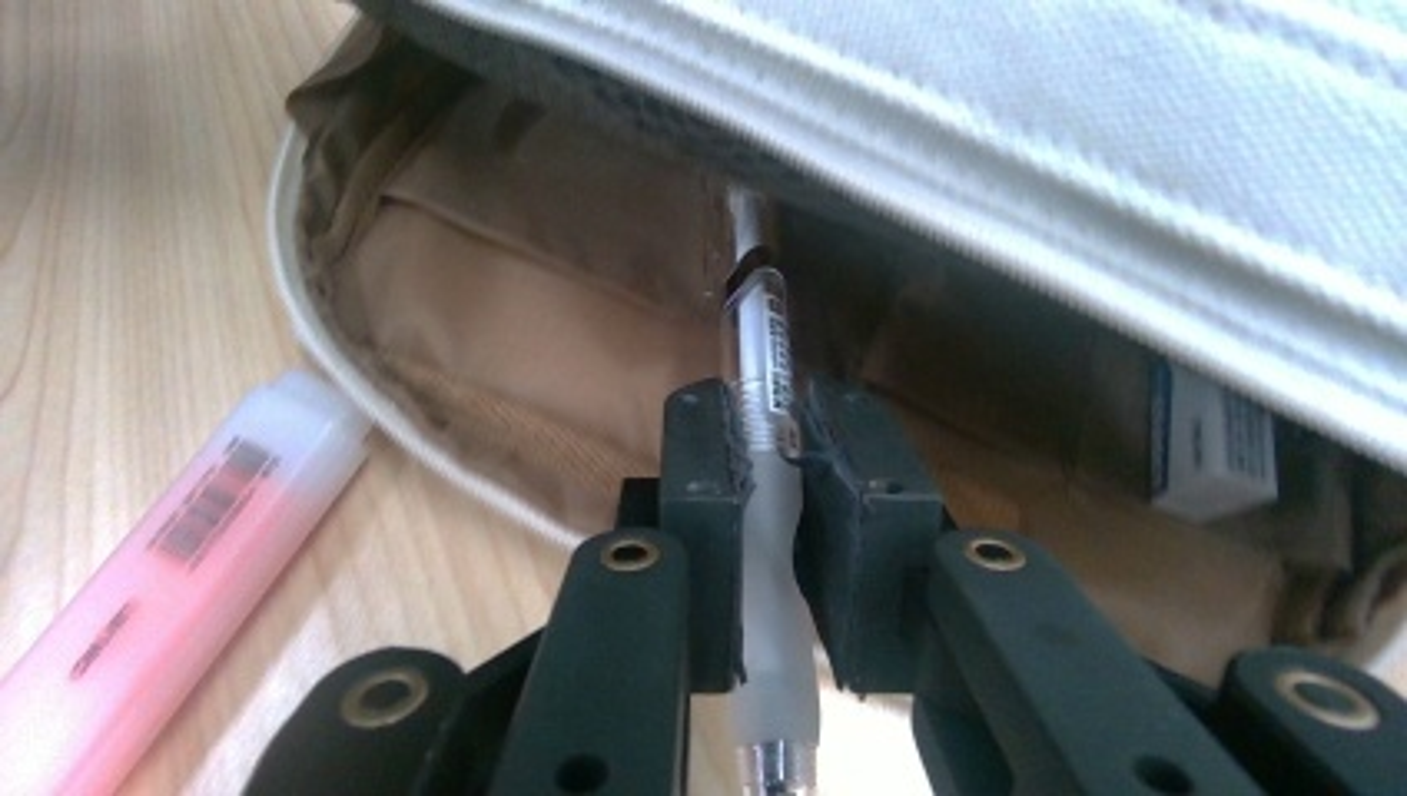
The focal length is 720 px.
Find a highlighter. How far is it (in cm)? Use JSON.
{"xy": [114, 664], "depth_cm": 11.3}
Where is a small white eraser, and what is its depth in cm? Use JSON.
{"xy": [1212, 432], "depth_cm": 12.4}
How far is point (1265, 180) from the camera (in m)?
0.066
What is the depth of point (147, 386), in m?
0.149
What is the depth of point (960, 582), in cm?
6.0
